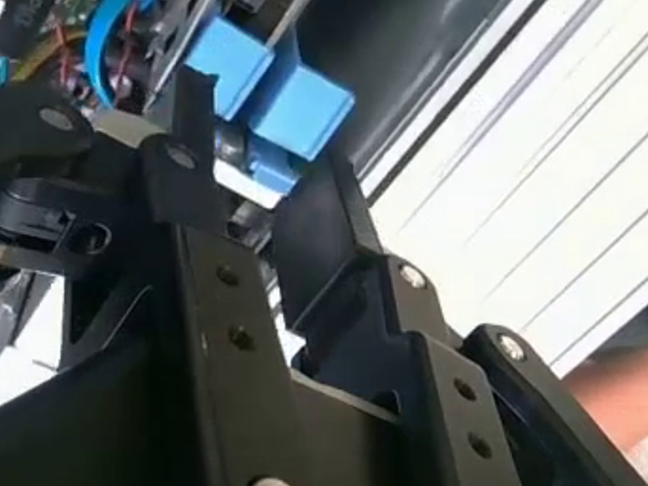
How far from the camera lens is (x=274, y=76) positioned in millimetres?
230

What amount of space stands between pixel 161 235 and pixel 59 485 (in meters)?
0.037

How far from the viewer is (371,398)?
10.7 centimetres

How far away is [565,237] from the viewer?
46.6 cm

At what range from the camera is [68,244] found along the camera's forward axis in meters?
0.104

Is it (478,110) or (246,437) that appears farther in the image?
(478,110)

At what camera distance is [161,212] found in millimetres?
99

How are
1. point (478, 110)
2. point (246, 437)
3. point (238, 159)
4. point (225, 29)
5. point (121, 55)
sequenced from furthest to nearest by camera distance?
point (478, 110)
point (121, 55)
point (238, 159)
point (225, 29)
point (246, 437)

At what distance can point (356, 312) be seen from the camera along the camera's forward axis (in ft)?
0.397

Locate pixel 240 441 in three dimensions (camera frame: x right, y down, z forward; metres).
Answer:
(-0.008, 0.019, 0.072)

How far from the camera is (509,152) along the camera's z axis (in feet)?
1.395

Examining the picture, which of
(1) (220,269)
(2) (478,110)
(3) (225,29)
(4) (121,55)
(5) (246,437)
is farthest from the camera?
(2) (478,110)

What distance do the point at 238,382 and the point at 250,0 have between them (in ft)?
0.510

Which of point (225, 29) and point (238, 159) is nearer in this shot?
point (225, 29)

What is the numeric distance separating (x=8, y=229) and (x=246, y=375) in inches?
1.70

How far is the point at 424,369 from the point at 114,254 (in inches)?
1.80

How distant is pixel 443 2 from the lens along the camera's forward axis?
9.65 inches

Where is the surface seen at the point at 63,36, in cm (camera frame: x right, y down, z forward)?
(-10.4, -8.2, 28.4)

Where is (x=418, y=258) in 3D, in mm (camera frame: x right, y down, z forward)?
(56, 8, 464)

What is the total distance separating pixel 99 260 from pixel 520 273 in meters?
0.404

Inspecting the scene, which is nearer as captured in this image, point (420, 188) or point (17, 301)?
point (17, 301)

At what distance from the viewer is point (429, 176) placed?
0.431 meters

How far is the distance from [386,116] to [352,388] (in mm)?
141
